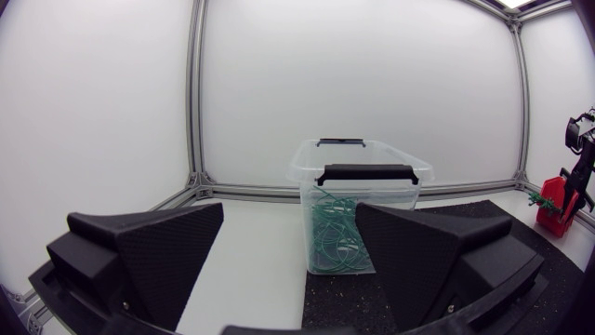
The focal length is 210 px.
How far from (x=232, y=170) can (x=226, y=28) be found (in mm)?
472

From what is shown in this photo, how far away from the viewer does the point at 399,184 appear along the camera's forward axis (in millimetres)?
222

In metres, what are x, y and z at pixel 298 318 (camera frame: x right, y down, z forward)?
(0.013, 0.213, 0.207)

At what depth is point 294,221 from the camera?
498 millimetres

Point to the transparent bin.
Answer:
[364,177]

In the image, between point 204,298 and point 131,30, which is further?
point 131,30

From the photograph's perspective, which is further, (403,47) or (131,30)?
(403,47)

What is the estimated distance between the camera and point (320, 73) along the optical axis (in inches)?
22.86

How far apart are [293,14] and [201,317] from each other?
750 mm

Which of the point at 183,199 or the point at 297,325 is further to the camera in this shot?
the point at 183,199

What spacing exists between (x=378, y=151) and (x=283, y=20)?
0.47 m

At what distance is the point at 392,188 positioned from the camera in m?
0.22

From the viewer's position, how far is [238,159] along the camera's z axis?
2.137 ft

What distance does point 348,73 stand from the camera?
570mm

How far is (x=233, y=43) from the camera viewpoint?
59.2 cm

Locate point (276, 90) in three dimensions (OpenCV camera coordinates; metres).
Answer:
(-0.036, -0.180, 0.603)

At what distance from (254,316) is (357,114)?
55.4cm

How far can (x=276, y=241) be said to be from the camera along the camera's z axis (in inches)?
15.94
